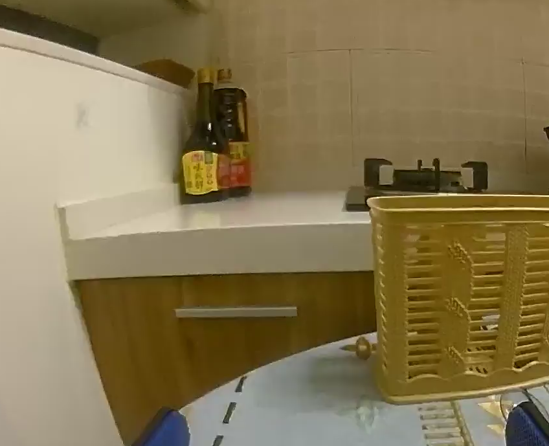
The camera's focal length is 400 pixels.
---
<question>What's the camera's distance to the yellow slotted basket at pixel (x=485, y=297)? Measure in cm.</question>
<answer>24.2 cm</answer>
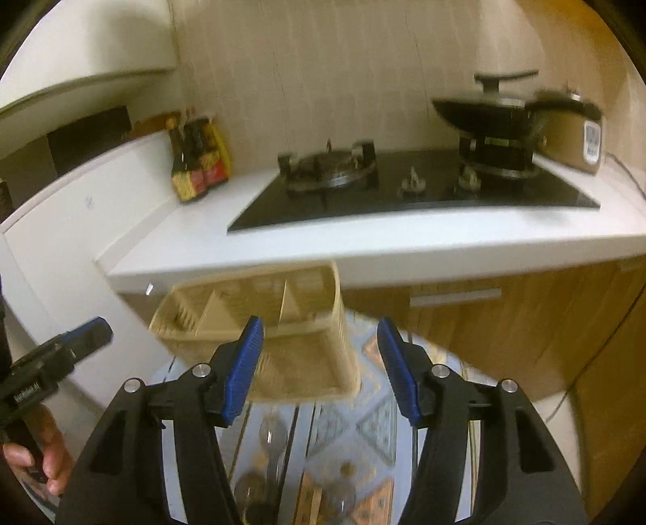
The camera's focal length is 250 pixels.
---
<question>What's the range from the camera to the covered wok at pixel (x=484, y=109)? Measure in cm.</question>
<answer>32.5 cm</answer>
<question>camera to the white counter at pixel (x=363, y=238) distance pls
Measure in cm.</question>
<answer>30.3 cm</answer>
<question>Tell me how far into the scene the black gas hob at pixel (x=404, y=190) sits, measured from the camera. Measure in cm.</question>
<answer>37.1 cm</answer>
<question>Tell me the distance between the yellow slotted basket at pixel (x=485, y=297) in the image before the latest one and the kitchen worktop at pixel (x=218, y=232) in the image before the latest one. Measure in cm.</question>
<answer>27.1 cm</answer>
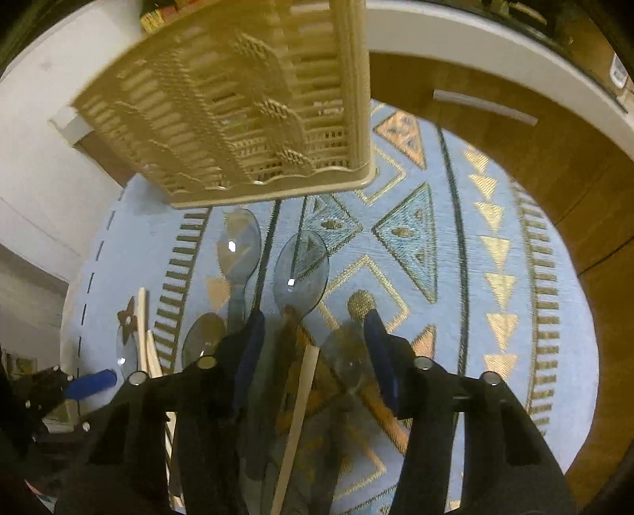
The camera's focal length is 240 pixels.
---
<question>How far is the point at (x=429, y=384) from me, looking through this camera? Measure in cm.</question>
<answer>6.6 cm</answer>
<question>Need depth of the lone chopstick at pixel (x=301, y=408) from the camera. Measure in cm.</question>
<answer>11.4 cm</answer>
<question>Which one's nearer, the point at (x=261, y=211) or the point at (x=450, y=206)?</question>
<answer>The point at (x=450, y=206)</answer>
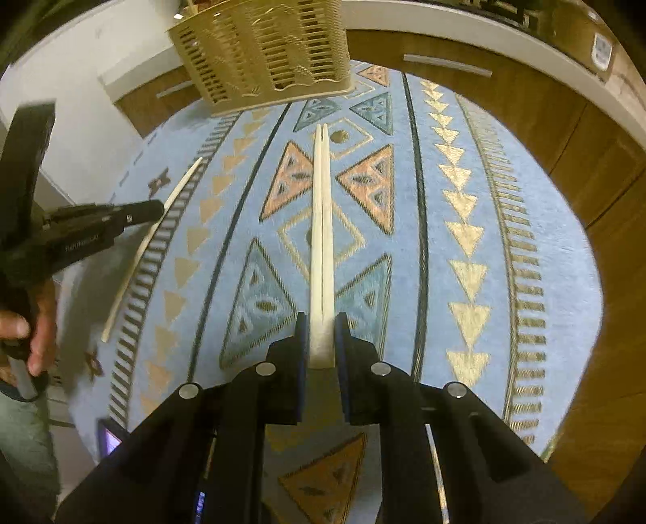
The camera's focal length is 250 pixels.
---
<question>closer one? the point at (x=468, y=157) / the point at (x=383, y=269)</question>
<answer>The point at (x=383, y=269)</answer>
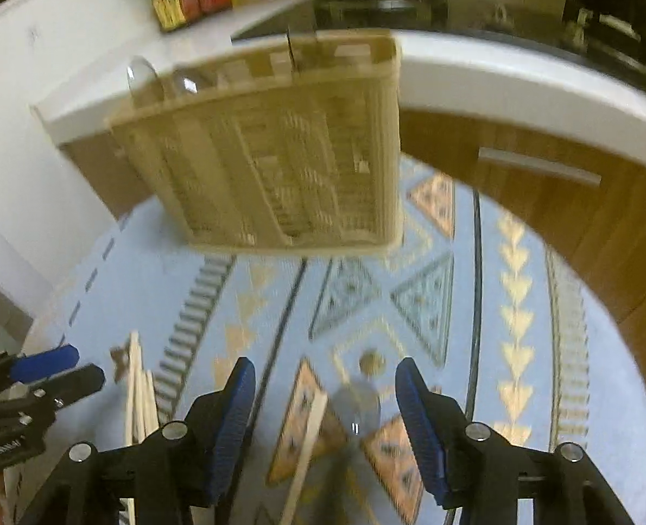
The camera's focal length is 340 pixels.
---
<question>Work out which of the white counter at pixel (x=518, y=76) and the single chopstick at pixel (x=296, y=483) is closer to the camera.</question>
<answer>The single chopstick</answer>
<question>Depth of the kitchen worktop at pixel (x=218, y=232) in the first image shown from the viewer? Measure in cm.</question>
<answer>41.8 cm</answer>
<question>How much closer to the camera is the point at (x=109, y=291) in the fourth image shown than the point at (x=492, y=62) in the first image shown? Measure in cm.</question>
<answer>68.1 cm</answer>
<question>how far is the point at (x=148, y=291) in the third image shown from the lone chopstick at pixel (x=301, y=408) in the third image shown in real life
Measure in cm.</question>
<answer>14.4 cm</answer>
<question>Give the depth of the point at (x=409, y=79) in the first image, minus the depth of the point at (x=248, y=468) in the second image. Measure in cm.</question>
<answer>71.6 cm</answer>
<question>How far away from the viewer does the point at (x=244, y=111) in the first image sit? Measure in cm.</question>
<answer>89.5 cm</answer>
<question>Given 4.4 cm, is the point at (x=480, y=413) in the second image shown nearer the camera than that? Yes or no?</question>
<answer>No</answer>
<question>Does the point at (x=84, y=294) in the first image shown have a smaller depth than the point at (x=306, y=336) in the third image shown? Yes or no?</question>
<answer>No</answer>
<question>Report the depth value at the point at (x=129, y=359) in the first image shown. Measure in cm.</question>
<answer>48.5 cm</answer>
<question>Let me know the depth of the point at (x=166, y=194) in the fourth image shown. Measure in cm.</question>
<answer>21.7 cm</answer>
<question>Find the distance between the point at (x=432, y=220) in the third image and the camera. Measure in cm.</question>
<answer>13.8 cm</answer>
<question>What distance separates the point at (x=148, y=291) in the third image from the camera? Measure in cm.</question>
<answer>15.9 cm</answer>
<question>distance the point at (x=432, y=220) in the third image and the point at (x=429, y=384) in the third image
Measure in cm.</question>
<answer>10.3 cm</answer>
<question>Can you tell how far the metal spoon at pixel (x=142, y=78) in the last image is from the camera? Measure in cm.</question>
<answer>19.8 cm</answer>
